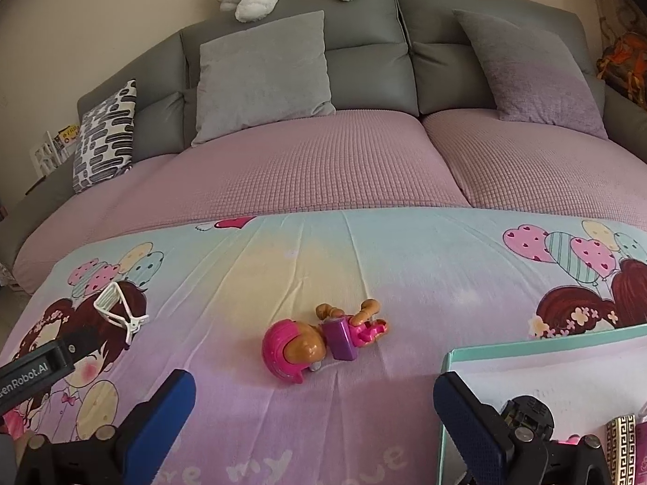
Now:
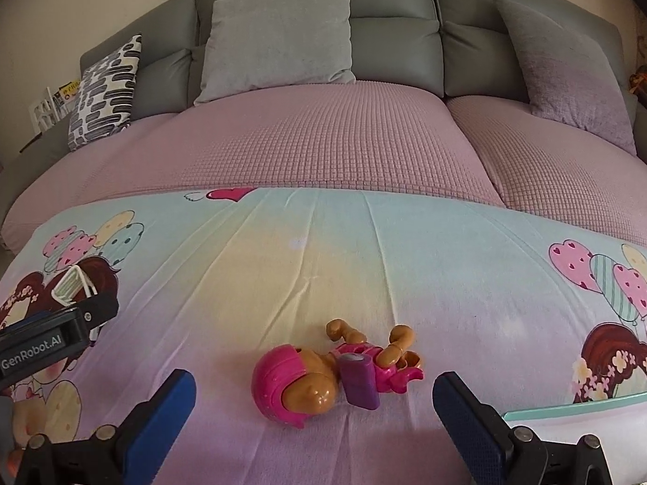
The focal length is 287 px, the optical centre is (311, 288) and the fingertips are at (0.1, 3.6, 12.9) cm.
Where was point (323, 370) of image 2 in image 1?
[312, 332]
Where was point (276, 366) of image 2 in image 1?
[277, 331]
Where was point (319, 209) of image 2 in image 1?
[307, 227]
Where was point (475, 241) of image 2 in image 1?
[435, 237]
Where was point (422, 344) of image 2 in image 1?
[392, 317]
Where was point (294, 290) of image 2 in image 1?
[291, 288]
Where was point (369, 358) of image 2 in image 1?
[344, 319]
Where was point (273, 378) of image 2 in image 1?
[276, 338]
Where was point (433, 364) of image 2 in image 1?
[403, 330]
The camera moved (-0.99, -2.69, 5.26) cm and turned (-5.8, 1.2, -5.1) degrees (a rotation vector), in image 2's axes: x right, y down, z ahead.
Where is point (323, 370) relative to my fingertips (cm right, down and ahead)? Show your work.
Same point in image 1: (312, 332)
Lens distortion: small
Without the rotation = (312, 332) rotated by (5.8, -1.2, 5.1) degrees = (303, 302)
Shift in y = 302 - 370 = -68 px
Pixels from centre = 302 - 288 = 14 px
Depth = (focal length · move down - pixels from centre · move ahead) / shift = (287 · (-2.69) - 14 · 5.26) / (-68) = (-772.03 - 73.64) / (-68) = -845.67 / (-68) = 12.4 cm
Right of the camera ≈ 0.5 cm
Down from the camera ≈ 3.7 cm
Offset = (right, down, depth) - fingertips = (0.5, 3.7, 12.4) - (0.1, 3.6, 12.9) = (0.4, 0.1, -0.5) cm
Would the fingertips close on that exact spot? yes
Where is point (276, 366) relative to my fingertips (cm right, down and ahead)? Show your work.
Same point in image 1: (277, 331)
Lens distortion: small
Without the rotation = (277, 331) rotated by (5.8, -1.2, 5.1) degrees = (269, 298)
Shift in y = 298 - 366 = -68 px
Pixels from centre = 298 - 288 = 10 px
Depth = (focal length · move down - pixels from centre · move ahead) / shift = (287 · (-2.69) - 10 · 5.26) / (-68) = (-772.03 - 52.6) / (-68) = -824.63 / (-68) = 12.1 cm
Right of the camera ≈ -1.6 cm
Down from the camera ≈ 3.4 cm
Offset = (right, down, depth) - fingertips = (-1.6, 3.4, 12.1) - (0.1, 3.6, 12.9) = (-1.7, -0.2, -0.8) cm
Would the fingertips close on that exact spot? yes
